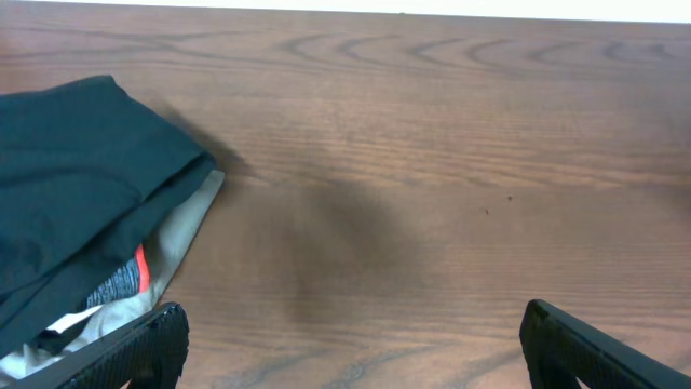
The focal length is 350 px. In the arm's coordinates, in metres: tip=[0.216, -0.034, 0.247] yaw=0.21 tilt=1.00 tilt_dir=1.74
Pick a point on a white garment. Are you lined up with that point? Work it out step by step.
White garment: pixel (166, 244)
Going straight down, the gripper lands at: (326, 378)
Error right in the picture ~ -0.161 m
Error up in the picture ~ 0.111 m
Picture right, in the arm's axes = (cos(yaw), sin(yaw)) = (cos(0.21), sin(0.21)) = (0.978, 0.208)
Picture up, in the arm's axes = (-sin(yaw), cos(yaw)) = (-0.208, 0.978)
Move = error right * picture right + error up * picture up = -0.161 * (0.978, 0.208) + 0.111 * (-0.208, 0.978) = (-0.181, 0.075) m
Target = tip + move = (0.216, -0.034) + (-0.181, 0.075) = (0.035, 0.041) m
Distance to move = sqrt((-0.181)**2 + 0.075**2) = 0.196 m
Lined up (within 0.02 m)? 0.196 >= 0.02, so no
